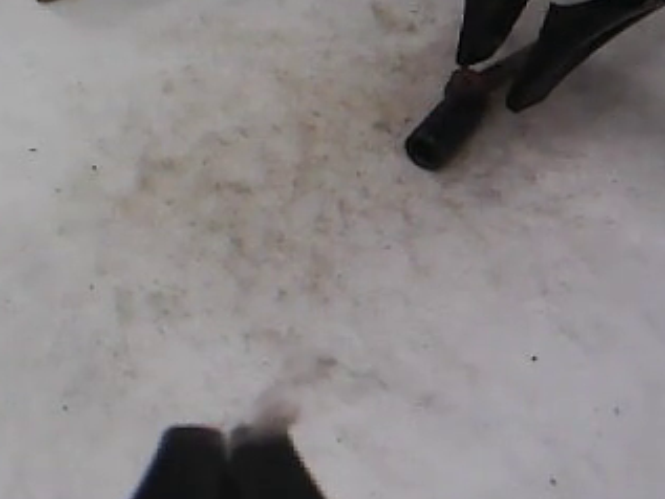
Guess how far the point at (200,189) is from the lens. Answer in centimetres. Answer: The camera is 41.2 cm from the point at (200,189).
What depth does the camera see the point at (603,204) at? Answer in centimetres. Answer: The camera is 43.1 cm from the point at (603,204).
Between the point at (32,3) and the point at (26,388), what's closest to the camera? Answer: The point at (26,388) is closest.
